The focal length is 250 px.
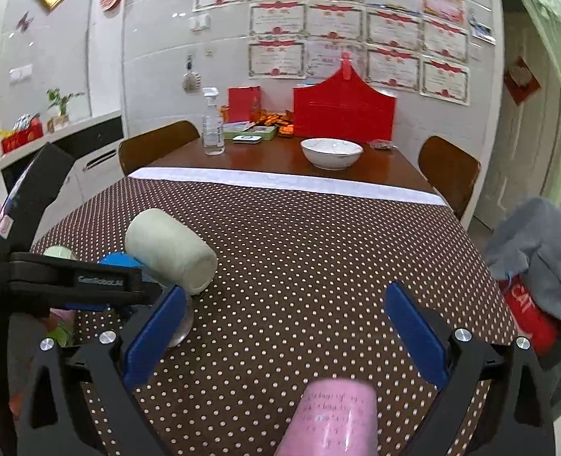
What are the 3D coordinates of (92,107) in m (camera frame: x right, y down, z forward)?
(-1.280, -0.789, 1.180)

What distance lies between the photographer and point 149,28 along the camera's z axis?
0.903 metres

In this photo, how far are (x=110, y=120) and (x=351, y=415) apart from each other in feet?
5.303

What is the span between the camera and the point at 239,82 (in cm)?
103.4

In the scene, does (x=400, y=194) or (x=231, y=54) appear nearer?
(x=400, y=194)

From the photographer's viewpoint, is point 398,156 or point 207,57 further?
point 207,57

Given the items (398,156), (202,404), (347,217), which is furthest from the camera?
(398,156)

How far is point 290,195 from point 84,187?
121.2cm

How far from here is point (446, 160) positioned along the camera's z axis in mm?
726

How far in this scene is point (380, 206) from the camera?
461 mm

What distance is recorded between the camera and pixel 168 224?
26.2cm

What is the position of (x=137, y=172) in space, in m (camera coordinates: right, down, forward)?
(-0.414, -0.155, 0.622)

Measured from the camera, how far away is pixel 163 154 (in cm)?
82.6

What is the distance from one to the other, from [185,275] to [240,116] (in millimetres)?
916

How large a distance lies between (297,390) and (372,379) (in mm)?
69

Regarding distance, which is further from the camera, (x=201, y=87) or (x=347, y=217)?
(x=201, y=87)

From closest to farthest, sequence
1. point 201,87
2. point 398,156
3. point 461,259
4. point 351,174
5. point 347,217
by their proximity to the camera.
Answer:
point 461,259, point 347,217, point 351,174, point 398,156, point 201,87

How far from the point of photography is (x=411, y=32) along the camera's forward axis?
74.2cm

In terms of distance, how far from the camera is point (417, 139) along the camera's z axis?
3.326 ft

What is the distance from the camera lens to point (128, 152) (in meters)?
0.685

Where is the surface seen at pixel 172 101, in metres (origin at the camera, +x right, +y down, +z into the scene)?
(-0.591, -0.677, 1.134)

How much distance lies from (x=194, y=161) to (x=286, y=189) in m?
0.331

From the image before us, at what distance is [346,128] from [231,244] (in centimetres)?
74.5
